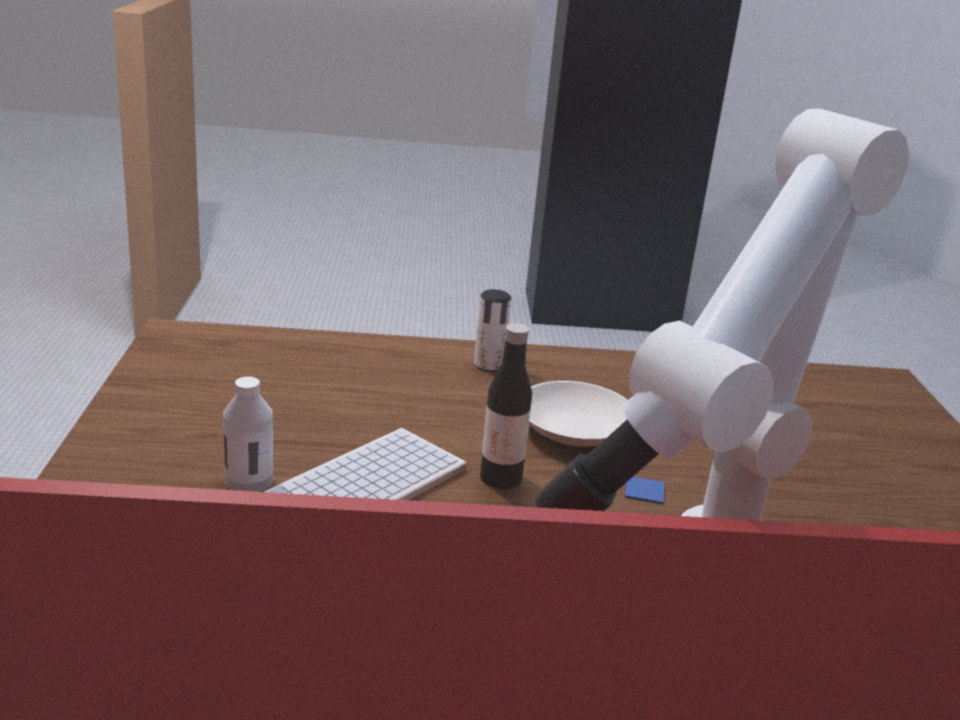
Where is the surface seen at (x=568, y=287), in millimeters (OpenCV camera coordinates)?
(306, -250, 3429)

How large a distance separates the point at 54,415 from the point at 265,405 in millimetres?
1609

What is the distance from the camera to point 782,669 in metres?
0.940

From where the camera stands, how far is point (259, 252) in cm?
390.3

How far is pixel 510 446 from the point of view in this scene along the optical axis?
1345mm

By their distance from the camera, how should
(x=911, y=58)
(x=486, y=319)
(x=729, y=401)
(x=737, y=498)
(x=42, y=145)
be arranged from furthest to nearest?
1. (x=42, y=145)
2. (x=911, y=58)
3. (x=486, y=319)
4. (x=737, y=498)
5. (x=729, y=401)

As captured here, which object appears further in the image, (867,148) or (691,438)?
(867,148)

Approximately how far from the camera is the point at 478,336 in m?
1.689

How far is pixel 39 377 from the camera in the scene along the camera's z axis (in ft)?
9.291

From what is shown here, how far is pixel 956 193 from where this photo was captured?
420.7cm

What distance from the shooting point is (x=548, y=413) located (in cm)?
157.2

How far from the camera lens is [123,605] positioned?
88.7cm

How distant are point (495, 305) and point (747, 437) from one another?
2.444ft

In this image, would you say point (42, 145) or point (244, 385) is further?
point (42, 145)

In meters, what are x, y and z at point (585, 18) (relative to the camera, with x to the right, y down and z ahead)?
(0.324, -1.048, 3.048)

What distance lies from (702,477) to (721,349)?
0.550 metres

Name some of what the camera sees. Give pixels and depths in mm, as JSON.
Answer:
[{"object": "can", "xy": [491, 328], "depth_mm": 1667}]

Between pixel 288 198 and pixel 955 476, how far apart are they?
11.746ft
